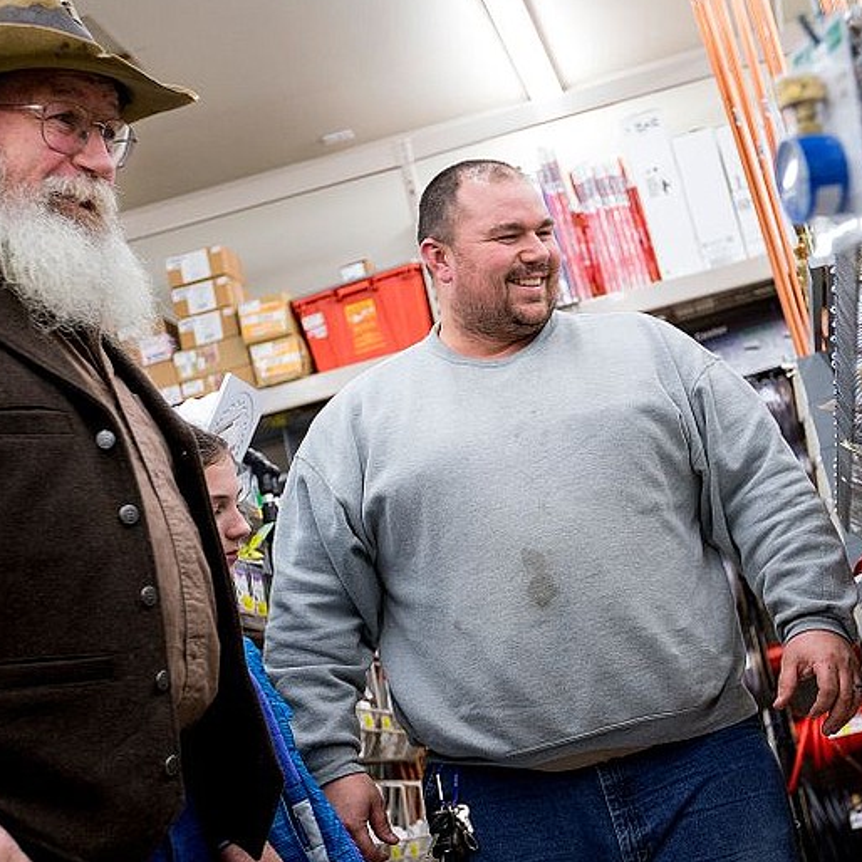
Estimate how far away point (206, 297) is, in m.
5.61
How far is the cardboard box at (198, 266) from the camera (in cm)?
563.3
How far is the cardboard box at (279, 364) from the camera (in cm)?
543.4
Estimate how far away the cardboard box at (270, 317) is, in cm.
544.5
